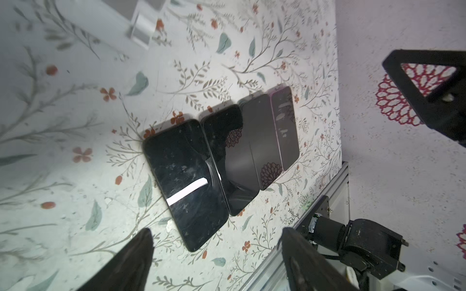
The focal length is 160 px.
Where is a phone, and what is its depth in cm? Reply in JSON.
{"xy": [177, 153], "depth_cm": 18.3}
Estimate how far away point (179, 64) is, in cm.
19.0
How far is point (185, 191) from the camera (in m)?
0.19
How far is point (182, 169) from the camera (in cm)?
18.9
